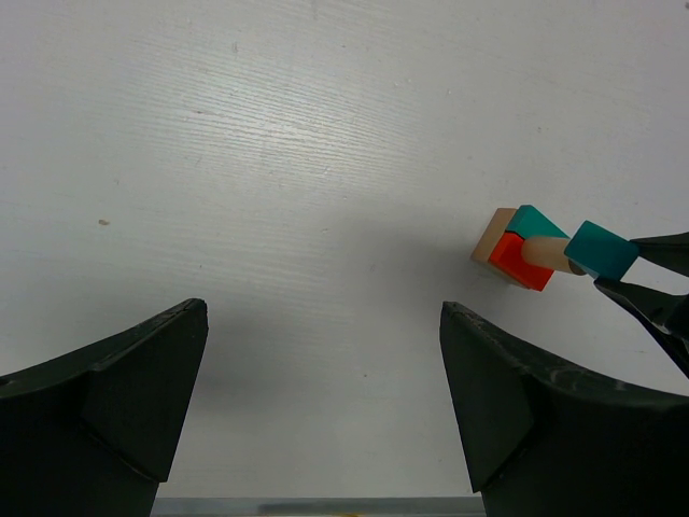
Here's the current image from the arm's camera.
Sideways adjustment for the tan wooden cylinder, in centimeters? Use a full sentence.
To be in line with the tan wooden cylinder, the fingertips should slide 15.5 cm right.
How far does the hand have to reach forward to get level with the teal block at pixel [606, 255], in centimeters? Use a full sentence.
Along the tool axis, the teal block at pixel [606, 255] sits beyond the tool tip by 8.4 cm.
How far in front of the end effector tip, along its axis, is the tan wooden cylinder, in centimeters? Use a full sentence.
Counting only the direction the gripper points, the tan wooden cylinder is ahead of the jaw tips by 11.9 cm.
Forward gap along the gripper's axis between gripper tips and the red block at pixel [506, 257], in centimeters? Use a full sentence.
Moving straight along its axis, the tool tip reaches the level of the red block at pixel [506, 257] after 13.1 cm.
